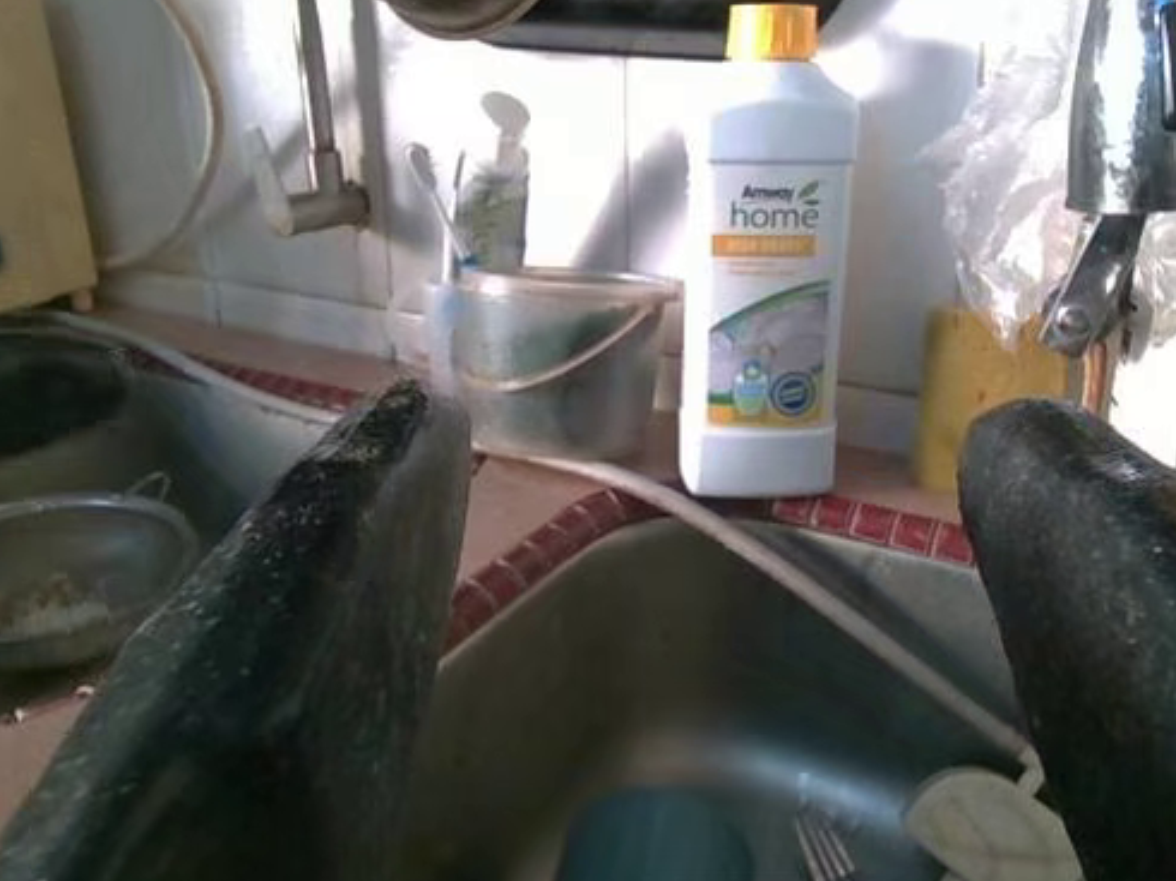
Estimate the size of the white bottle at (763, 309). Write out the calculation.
Actual span ≈ 22.8 cm
Edges: (750, 496), (785, 5)
Span in the image = √((785 − 750)² + (496 − 5)²) = 492 px
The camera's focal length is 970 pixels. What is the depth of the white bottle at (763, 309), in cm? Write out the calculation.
Distance from the camera = focal length × actual span ÷ span in the image = 970 × 22.8 ÷ 492 = 45.0 cm
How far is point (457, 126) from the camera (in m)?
0.625
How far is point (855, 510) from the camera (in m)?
0.474
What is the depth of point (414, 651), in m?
0.080
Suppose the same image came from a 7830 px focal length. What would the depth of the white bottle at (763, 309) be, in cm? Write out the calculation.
Distance from the camera = focal length × actual span ÷ span in the image = 7830 × 22.8 ÷ 492 = 362.9 cm
